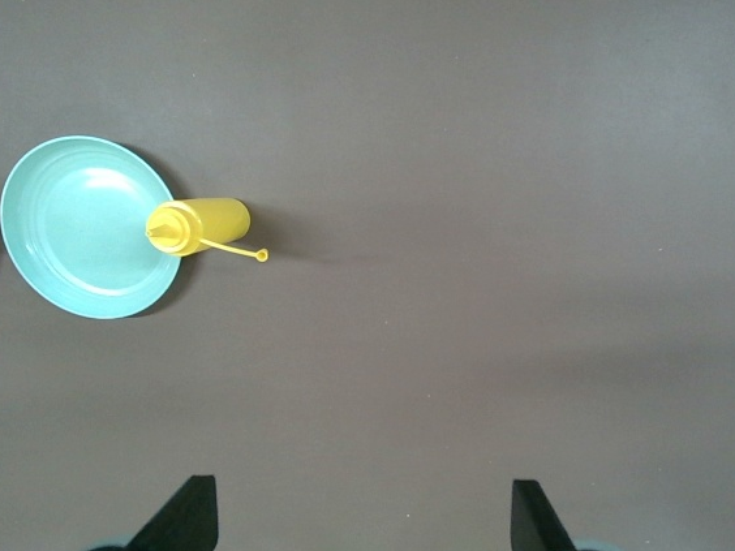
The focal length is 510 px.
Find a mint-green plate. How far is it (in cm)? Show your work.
Pixel: (80, 227)
Opposite edges: (75, 136), (101, 318)
Apparent size = √((101 − 75)² + (318 − 136)²) = 184 px
True size ≈ 19.8 cm
Depth = focal length × true size ÷ apparent size = 510 × 19.8 ÷ 184 = 54.9 cm
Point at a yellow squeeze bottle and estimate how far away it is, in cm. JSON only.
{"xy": [197, 227], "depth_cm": 43.2}
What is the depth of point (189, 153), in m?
0.550
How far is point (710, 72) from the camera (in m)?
0.524
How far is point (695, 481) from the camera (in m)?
0.639
